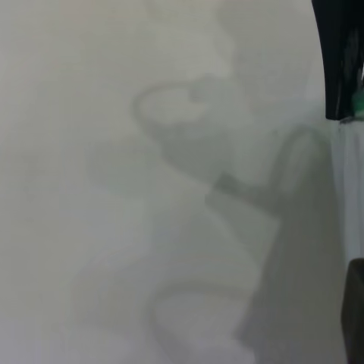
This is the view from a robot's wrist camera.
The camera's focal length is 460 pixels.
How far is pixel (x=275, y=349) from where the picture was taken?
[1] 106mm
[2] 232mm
2
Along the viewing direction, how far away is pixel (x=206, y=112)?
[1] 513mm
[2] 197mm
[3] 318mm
3
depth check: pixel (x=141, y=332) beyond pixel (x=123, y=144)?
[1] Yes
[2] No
2
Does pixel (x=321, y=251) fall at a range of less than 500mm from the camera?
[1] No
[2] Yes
2
